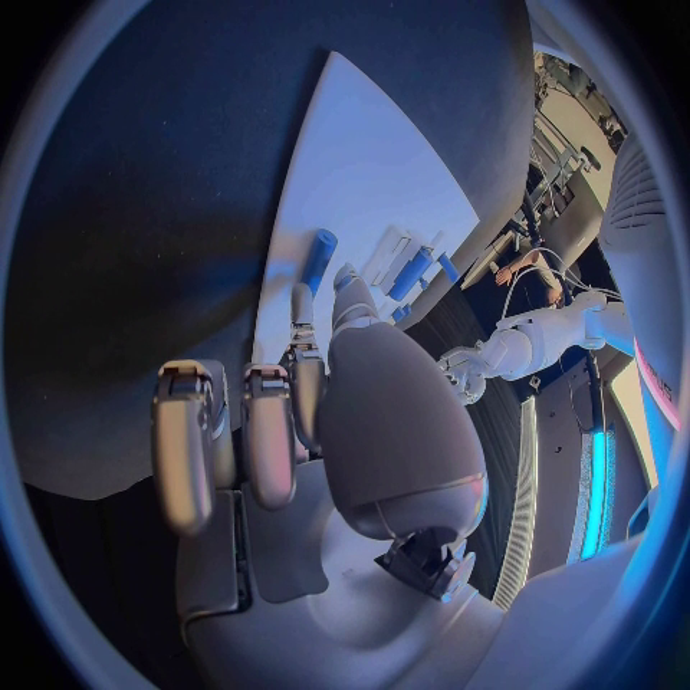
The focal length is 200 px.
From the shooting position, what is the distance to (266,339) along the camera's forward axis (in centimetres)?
17.2

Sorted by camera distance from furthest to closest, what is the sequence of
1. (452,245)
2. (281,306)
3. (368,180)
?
(452,245) > (281,306) > (368,180)

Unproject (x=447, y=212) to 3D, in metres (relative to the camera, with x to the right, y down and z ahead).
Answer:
(0.130, -0.128, 0.191)

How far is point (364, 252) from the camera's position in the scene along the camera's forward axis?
0.16 meters

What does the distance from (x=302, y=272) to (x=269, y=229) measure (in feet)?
0.13

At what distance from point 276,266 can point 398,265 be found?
0.13m

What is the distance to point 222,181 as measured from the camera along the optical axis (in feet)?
0.21

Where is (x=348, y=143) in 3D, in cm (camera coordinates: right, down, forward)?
(0.4, -8.3, 7.8)

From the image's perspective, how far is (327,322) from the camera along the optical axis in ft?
0.73

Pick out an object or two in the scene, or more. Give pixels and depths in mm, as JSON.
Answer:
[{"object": "board", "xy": [361, 160], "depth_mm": 90}]

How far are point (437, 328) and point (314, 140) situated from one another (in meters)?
1.78

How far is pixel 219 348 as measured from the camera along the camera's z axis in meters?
0.14

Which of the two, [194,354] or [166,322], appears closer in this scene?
[166,322]

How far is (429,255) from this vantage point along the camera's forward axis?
0.19 m

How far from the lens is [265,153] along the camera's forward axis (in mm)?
65

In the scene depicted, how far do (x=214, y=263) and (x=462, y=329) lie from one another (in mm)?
2343

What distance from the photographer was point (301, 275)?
5.35 inches
